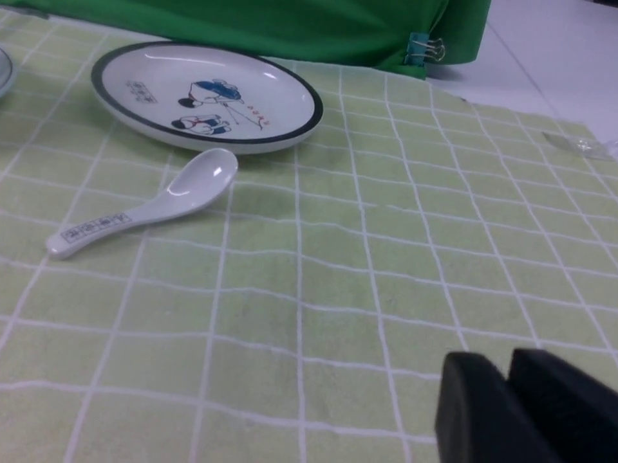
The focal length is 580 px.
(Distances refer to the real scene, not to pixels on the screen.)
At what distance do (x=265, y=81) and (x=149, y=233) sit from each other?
23.5 cm

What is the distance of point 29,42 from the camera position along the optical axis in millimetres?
530

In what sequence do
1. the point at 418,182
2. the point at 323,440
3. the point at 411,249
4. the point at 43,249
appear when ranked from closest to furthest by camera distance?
the point at 323,440, the point at 43,249, the point at 411,249, the point at 418,182

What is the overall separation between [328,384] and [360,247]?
0.120m

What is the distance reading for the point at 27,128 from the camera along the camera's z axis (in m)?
0.411

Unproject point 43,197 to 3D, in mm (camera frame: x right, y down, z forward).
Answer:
(-164, -21, 353)

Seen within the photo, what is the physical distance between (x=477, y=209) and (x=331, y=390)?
231mm

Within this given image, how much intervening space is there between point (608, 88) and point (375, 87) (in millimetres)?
357

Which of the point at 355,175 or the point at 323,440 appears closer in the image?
the point at 323,440

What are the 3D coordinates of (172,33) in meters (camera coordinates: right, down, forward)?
(-0.143, -0.207, 0.604)

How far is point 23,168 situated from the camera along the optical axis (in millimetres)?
372

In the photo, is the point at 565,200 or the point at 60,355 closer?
the point at 60,355

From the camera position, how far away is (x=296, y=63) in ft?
2.040

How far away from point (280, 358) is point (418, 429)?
0.074 meters

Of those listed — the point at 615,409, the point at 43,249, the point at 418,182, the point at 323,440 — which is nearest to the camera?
the point at 615,409

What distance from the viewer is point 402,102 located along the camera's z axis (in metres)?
0.601

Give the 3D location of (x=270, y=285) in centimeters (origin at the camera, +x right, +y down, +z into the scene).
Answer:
(-2.3, 3.2, 33.8)

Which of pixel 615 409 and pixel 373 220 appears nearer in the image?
pixel 615 409

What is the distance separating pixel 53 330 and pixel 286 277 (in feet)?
0.434

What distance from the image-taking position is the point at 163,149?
0.427 metres

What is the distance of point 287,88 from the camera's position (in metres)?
0.521

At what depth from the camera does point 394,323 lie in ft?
1.104

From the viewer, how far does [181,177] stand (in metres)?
0.386
